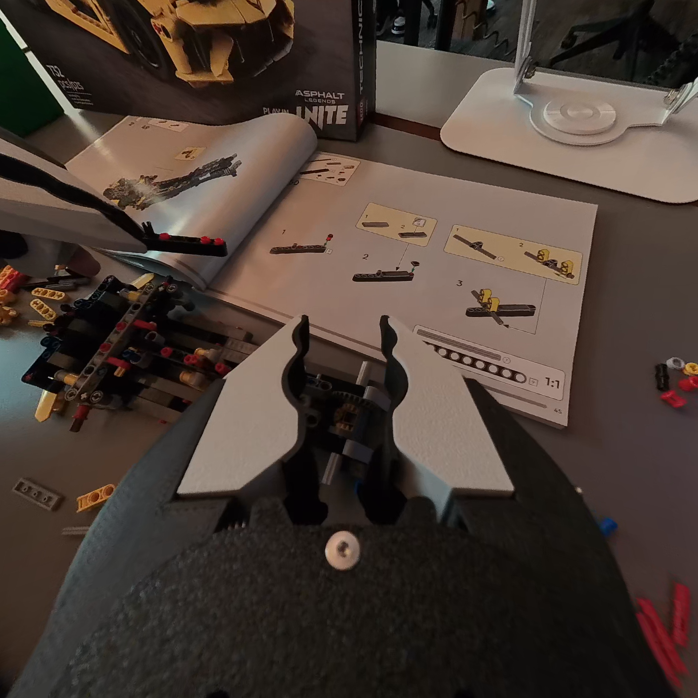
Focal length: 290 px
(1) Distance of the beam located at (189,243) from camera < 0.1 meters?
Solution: no
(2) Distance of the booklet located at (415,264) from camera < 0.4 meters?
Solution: yes
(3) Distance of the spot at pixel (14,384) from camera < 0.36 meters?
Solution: yes
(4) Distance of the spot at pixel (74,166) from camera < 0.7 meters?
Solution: yes
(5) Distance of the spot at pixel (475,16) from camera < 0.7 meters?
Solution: no
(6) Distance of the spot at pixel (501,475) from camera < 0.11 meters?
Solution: yes
